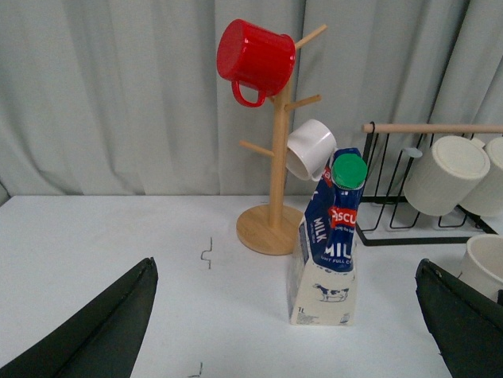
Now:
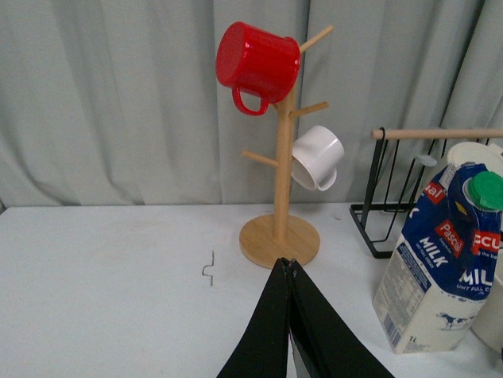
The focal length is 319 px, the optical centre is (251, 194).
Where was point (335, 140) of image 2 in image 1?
[328, 133]
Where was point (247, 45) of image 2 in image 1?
[246, 41]
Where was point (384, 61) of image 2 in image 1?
[375, 59]
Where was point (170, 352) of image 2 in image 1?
[171, 328]
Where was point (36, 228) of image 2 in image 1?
[40, 216]
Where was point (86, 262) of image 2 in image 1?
[89, 246]
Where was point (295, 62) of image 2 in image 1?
[291, 58]
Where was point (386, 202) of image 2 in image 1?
[376, 195]
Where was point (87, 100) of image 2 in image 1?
[92, 92]
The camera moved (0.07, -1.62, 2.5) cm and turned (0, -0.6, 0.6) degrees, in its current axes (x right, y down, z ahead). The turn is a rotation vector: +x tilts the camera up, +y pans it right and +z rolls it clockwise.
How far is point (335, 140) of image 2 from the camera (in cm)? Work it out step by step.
In image 1: (328, 133)
Lens distortion: small
Without the rotation = (328, 133) rotated by (0, 0.6, -0.6) degrees = (331, 132)
Disparity in y = 132 - 140 = -8 px, too small to triangulate
Depth ≈ 43.3 cm
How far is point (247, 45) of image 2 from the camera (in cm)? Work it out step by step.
In image 1: (246, 41)
Lens distortion: small
Without the rotation = (246, 41) rotated by (0, 0.6, -0.6) degrees = (248, 41)
Disparity in y = 41 - 45 = -4 px, too small to triangulate
Depth ≈ 30.5 cm
